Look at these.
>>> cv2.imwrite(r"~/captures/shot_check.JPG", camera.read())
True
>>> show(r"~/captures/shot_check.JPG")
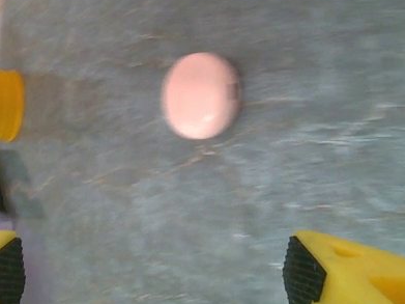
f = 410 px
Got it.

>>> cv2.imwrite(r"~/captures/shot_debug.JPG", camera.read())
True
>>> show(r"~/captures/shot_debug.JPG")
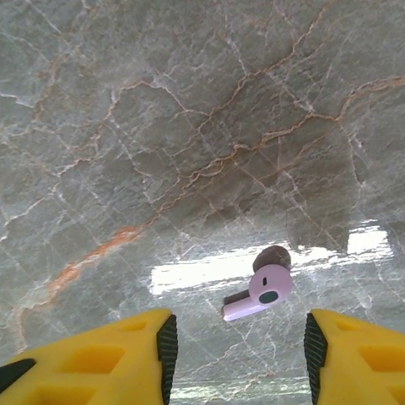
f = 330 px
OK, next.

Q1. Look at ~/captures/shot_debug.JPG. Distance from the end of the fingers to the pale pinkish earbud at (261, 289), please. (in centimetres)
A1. about 2.6 cm

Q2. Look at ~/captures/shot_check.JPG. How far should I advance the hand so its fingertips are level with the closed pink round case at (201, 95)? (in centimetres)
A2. about 13.0 cm

